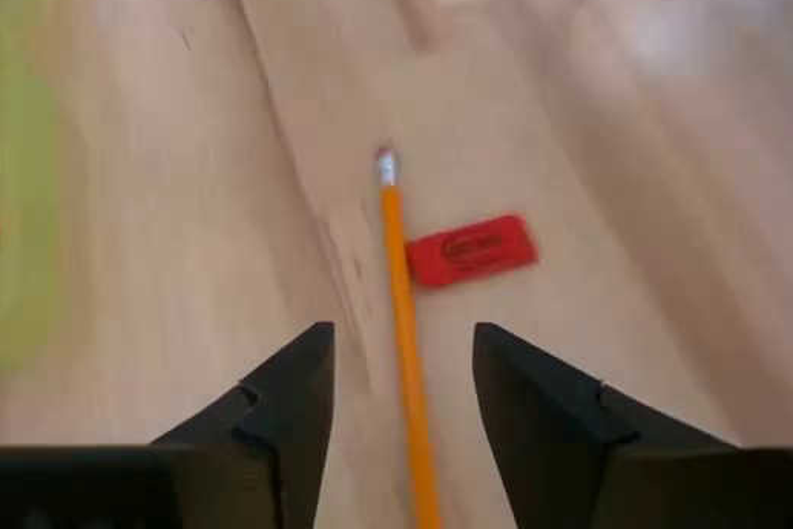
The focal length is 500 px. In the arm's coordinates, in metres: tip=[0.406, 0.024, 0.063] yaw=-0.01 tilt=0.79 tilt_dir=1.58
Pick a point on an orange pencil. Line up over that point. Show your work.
Orange pencil: pixel (413, 381)
Going straight down, the gripper lands at: (400, 393)
Offset right in the picture ≈ 0.004 m
Offset up in the picture ≈ 0.003 m
Picture right, in the arm's axes = (cos(yaw), sin(yaw)) = (cos(-0.01), sin(-0.01)) = (1.000, -0.010)
Picture up, in the arm's axes = (-sin(yaw), cos(yaw)) = (0.010, 1.000)
Move = offset right * picture right + offset up * picture up = 0.004 * (1.000, -0.010) + 0.003 * (0.010, 1.000) = (0.004, 0.003) m
New position = tip + move = (0.406, 0.024) + (0.004, 0.003) = (0.410, 0.027) m
Length of the move = sqrt(0.004^2 + 0.003^2) = 0.005 m
Already lined up (within 0.02 m)? 0.005 < 0.02, so yes
